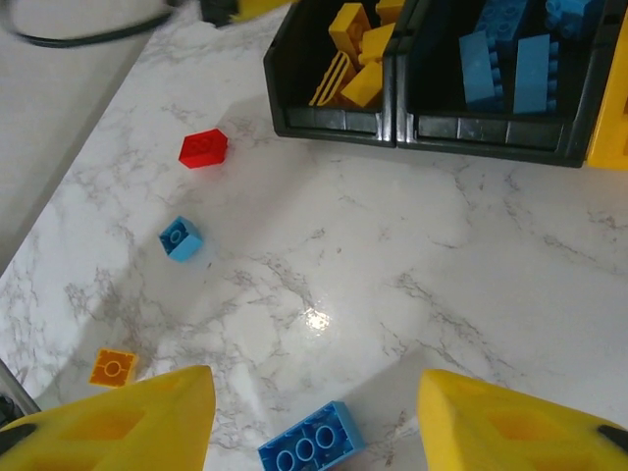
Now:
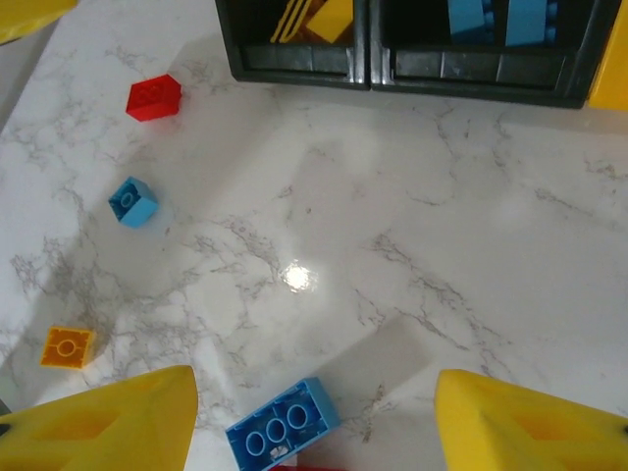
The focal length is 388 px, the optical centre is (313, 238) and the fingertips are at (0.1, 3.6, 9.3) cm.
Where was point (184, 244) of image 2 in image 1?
[225, 278]
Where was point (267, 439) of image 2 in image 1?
[296, 457]
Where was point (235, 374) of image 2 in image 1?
[267, 398]
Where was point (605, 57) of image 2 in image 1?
[598, 125]
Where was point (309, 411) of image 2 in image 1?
[336, 432]
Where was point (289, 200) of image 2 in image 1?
[322, 241]
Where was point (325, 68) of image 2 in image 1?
[356, 127]
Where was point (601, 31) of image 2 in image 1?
[592, 104]
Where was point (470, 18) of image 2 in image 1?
[482, 89]
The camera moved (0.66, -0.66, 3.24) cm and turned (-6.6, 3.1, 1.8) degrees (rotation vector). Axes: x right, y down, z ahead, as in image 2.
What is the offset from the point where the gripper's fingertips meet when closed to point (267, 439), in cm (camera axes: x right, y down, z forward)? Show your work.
Same point in image 1: (296, 457)
Lens distortion: small
Corrected for the turn = (296, 457) rotated by (6.6, -3.1, -1.8) degrees = (282, 403)
Disparity in y = 403 - 439 = -36 px
Pixels from centre = 403 - 238 = 165 px
Depth = (focal length * move down - pixels from centre * move ahead) / disparity = (388 * (-0.66) - 165 * 3.24) / (-36) = (-256.08 - 534.6) / (-36) = -790.68 / (-36) = 22.0 cm
Right of the camera = (x - centre x) * depth / focal length = (267 - 313) * 22.0 / 388 = -2.6 cm
Down from the camera = (y - centre y) * depth / focal length = (439 - 238) * 22.0 / 388 = 11.4 cm
Offset = (right, down, depth) - fingertips = (-2.6, 11.4, 22.0) - (0.1, 3.6, 9.3) = (-2.7, 7.8, 12.7) cm
Between the fingers? no
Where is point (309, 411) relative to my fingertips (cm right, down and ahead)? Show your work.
Same point in image 1: (336, 432)
Lens distortion: small
Corrected for the turn = (336, 432) rotated by (6.6, -3.1, -1.8) degrees = (319, 378)
Disparity in y = 378 - 411 = -33 px
Pixels from centre = 378 - 238 = 140 px
Depth = (focal length * move down - pixels from centre * move ahead) / disparity = (388 * (-0.66) - 140 * 3.24) / (-33) = (-256.08 - 453.6) / (-33) = -709.68 / (-33) = 21.5 cm
Right of the camera = (x - centre x) * depth / focal length = (309 - 313) * 21.5 / 388 = -0.2 cm
Down from the camera = (y - centre y) * depth / focal length = (411 - 238) * 21.5 / 388 = 9.6 cm
Offset = (right, down, depth) - fingertips = (-0.2, 9.6, 21.5) - (0.1, 3.6, 9.3) = (-0.3, 6.0, 12.2) cm
Between the fingers? no
